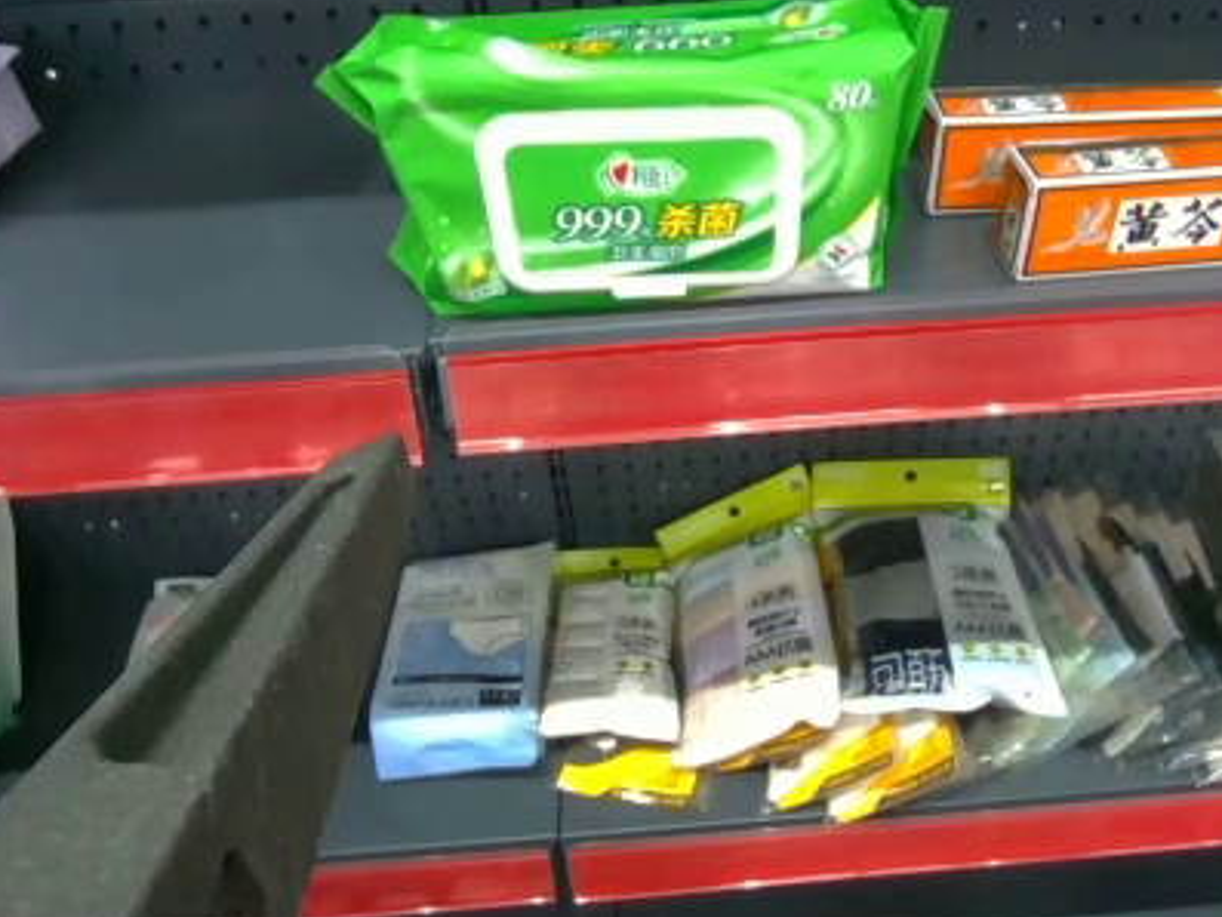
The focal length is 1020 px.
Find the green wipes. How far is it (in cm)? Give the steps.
Location: (632, 152)
Edges: (392, 170), (908, 134)
Size in the image = √((908 − 392)² + (170 − 134)²) = 517 px
Real size ≈ 18.4 cm
Depth = focal length × real size / size in the image = 1020 × 18.4 / 517 = 36.3 cm
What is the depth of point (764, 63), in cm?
33.9
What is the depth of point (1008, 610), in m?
0.704
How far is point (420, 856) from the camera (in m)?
0.691
